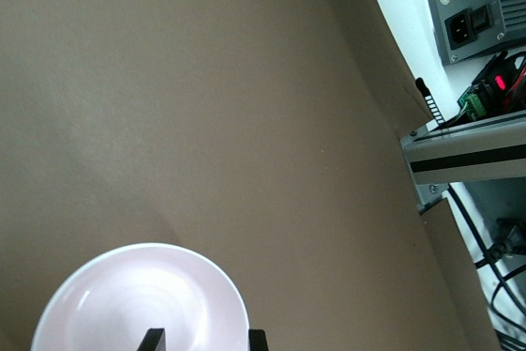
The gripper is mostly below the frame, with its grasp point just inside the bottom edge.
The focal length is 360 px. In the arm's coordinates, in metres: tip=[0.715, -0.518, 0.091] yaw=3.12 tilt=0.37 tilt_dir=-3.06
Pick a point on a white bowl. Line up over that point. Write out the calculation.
White bowl: at (135, 288)
Going straight down, the gripper lands at: (168, 301)
Offset right in the picture ≈ -0.020 m
Offset up in the picture ≈ 0.011 m
Picture right, in the arm's axes = (cos(yaw), sin(yaw)) = (cos(3.12), sin(3.12)) = (-1.000, 0.022)
Picture up, in the arm's axes = (-sin(yaw), cos(yaw)) = (-0.022, -1.000)
Move = offset right × picture right + offset up × picture up = -0.020 × (-1.000, 0.022) + 0.011 × (-0.022, -1.000) = (0.020, -0.011) m
Goal = tip + move = (0.715, -0.518) + (0.020, -0.011) = (0.735, -0.529) m
Length of the move = √(0.020² + (-0.011)²) = 0.023 m
Lined up already (within 0.02 m)? 0.023 ≥ 0.02, so no
